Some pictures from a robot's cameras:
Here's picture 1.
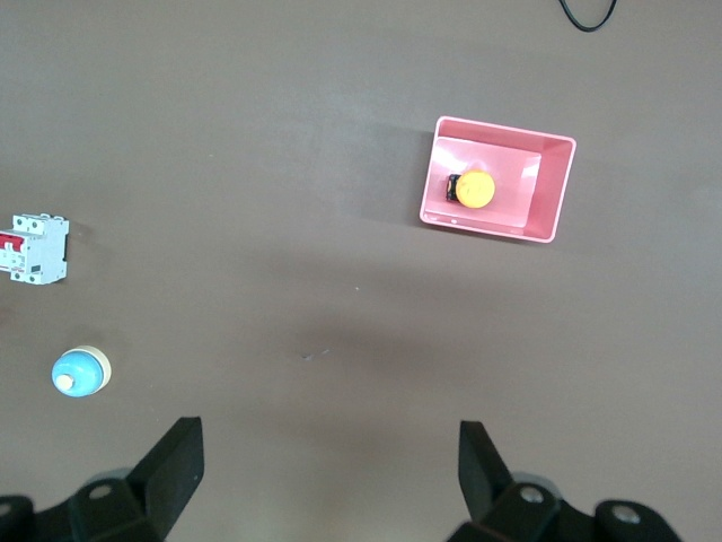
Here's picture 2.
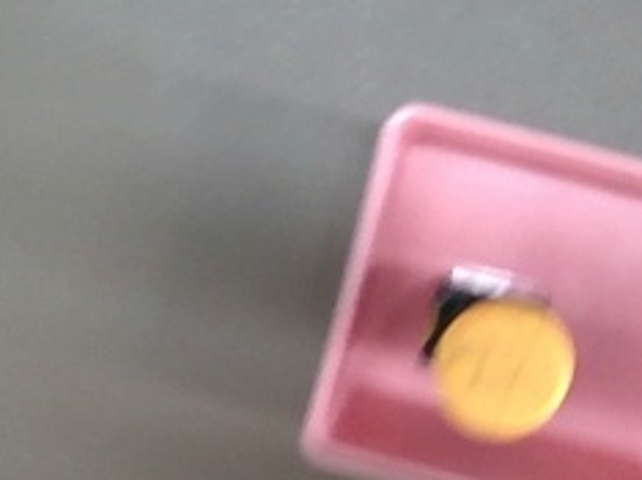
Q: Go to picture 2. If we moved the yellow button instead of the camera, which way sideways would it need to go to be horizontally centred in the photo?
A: left
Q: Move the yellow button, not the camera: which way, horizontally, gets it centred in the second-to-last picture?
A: left
